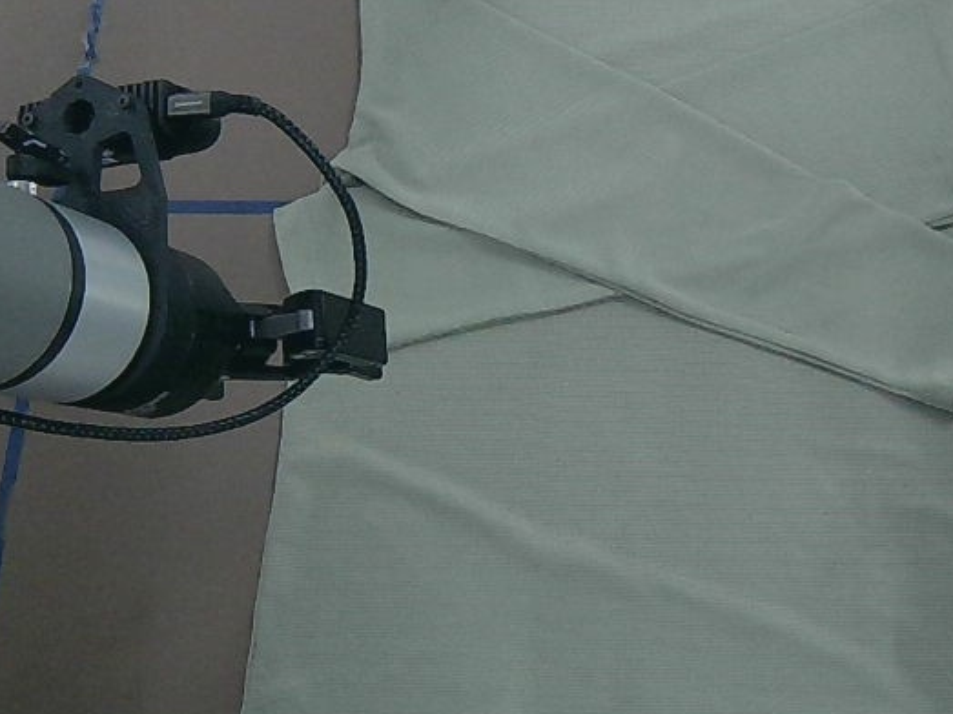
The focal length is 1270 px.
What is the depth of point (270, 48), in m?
0.94
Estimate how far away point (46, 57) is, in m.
0.94
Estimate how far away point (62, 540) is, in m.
0.81
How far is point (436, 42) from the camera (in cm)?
93.7
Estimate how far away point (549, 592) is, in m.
0.80
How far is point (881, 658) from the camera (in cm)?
78.6
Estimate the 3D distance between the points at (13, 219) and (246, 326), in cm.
14.0
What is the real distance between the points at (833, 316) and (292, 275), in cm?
36.9
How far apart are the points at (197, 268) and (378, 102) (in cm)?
39.0
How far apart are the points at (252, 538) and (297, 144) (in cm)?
28.7
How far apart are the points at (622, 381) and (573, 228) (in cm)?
11.6
